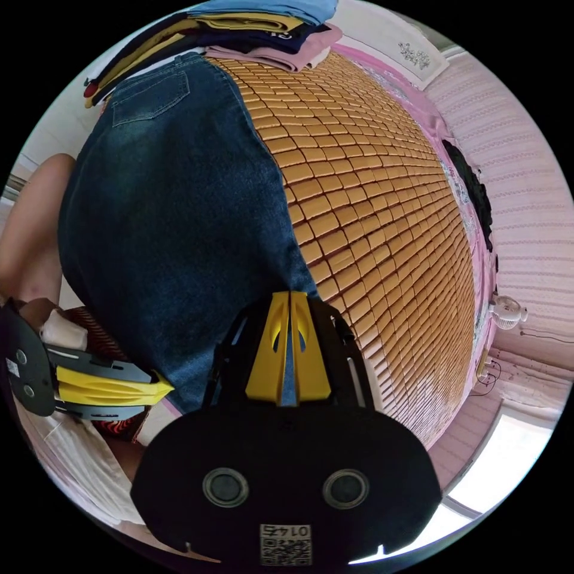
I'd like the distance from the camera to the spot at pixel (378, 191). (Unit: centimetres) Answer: approx. 24 cm
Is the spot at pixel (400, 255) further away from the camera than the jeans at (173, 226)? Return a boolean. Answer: true
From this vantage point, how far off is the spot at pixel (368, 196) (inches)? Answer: approx. 9 in
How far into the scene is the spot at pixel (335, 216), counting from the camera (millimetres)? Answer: approx. 211 mm
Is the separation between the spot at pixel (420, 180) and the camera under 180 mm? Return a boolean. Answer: false
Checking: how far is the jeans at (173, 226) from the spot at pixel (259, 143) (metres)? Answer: approx. 0.13 m
